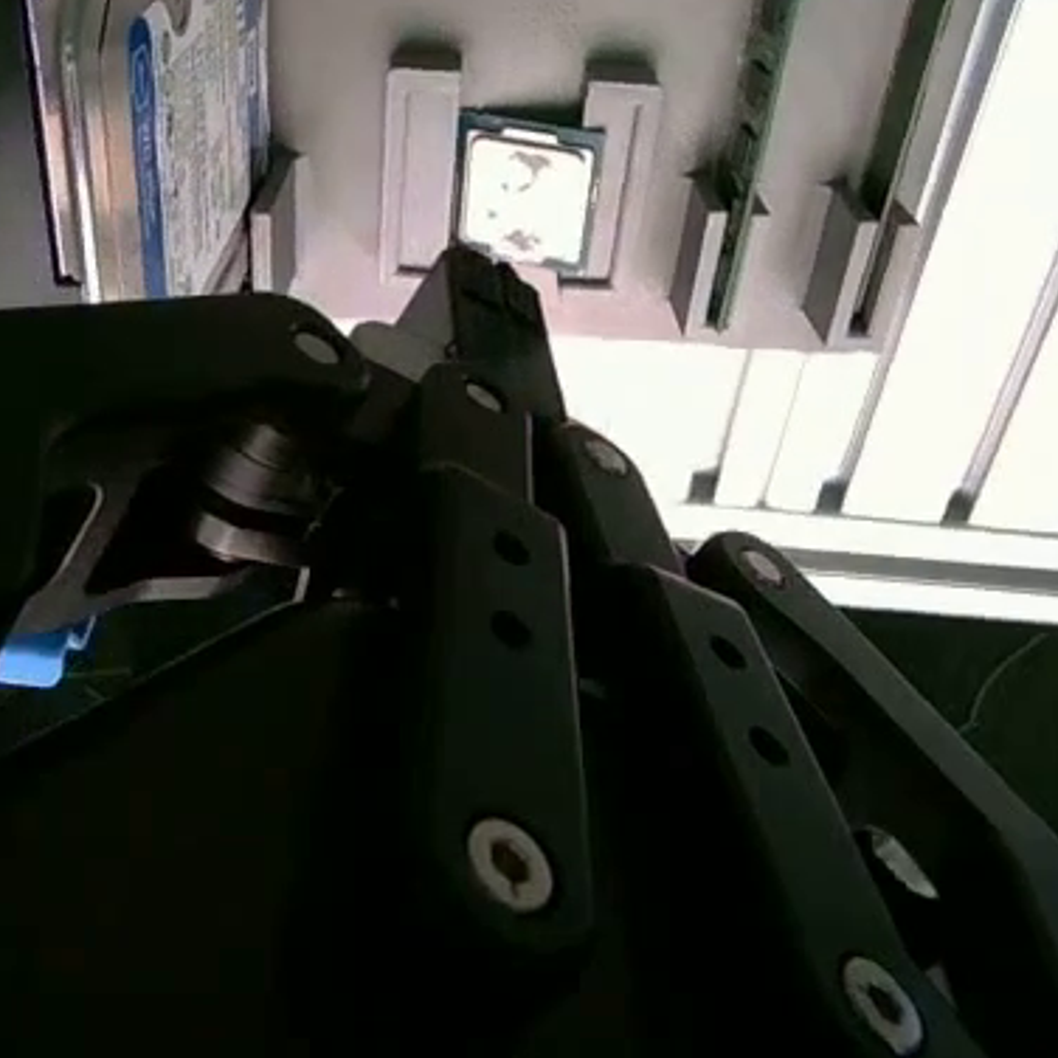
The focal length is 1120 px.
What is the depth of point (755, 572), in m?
0.12
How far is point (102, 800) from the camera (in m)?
0.07
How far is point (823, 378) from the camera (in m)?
0.32
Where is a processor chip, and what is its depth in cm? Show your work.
Location: (527, 175)
Opposite edges: (462, 183), (593, 203)
Apparent span = sqrt((593 - 462)^2 + (203 - 183)^2) = 133 px
True span ≈ 3.3 cm
Depth = focal length * true span / apparent span = 1120 * 3.3 / 133 = 27.8 cm
